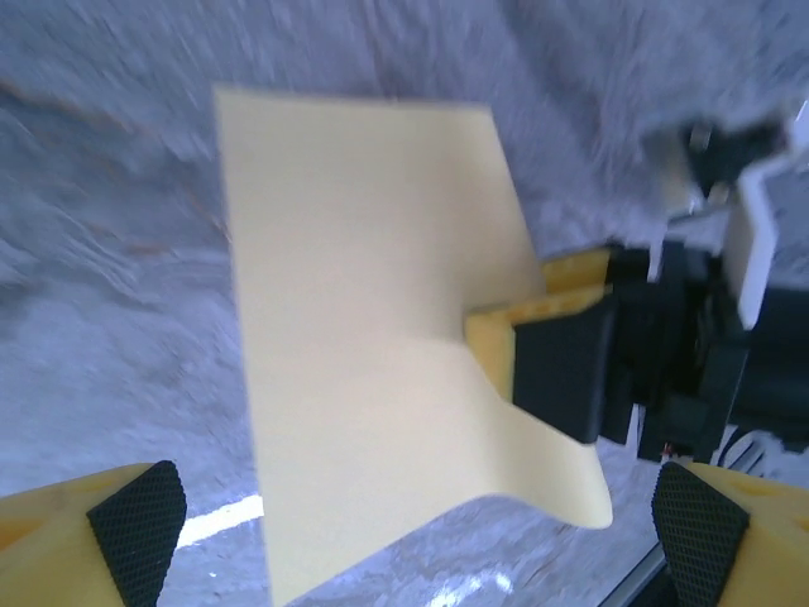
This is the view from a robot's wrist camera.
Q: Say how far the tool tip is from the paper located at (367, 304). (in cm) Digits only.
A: 12.3
